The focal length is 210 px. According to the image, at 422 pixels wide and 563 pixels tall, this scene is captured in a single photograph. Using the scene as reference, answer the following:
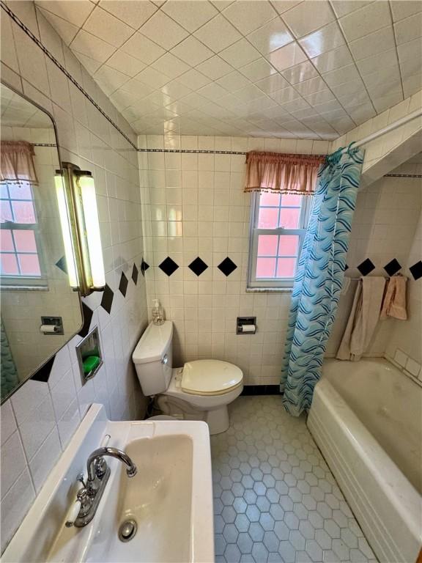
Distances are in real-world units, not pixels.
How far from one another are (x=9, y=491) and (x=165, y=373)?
956mm

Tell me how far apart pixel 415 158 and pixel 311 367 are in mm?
1728

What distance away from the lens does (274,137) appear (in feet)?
5.02

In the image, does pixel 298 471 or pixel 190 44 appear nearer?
pixel 190 44

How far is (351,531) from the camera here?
1.15 m

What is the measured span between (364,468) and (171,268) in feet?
5.54

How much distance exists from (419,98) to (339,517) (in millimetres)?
2161

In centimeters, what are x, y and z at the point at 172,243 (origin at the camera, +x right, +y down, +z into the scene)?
(-30, -30, 168)

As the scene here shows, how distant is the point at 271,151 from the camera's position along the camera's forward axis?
1555 mm

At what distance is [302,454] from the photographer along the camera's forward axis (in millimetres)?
1531

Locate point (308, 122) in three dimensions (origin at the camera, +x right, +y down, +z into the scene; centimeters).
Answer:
(57, -94, 127)

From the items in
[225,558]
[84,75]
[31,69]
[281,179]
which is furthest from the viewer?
[281,179]

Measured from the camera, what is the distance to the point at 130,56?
2.48 ft

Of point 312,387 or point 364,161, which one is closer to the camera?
point 364,161

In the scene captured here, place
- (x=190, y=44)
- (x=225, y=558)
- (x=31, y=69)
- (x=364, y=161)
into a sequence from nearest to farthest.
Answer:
1. (x=31, y=69)
2. (x=190, y=44)
3. (x=225, y=558)
4. (x=364, y=161)

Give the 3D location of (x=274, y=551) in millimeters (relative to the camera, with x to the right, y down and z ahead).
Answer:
(318, 1355, 1079)

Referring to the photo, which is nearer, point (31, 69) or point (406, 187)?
point (31, 69)

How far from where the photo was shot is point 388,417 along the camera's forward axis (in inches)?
67.8

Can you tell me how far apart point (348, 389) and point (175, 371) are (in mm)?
1505

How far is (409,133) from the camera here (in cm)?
101

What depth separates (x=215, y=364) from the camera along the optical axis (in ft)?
5.76

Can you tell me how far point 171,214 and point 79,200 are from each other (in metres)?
0.95

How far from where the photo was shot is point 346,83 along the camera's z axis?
0.89 m
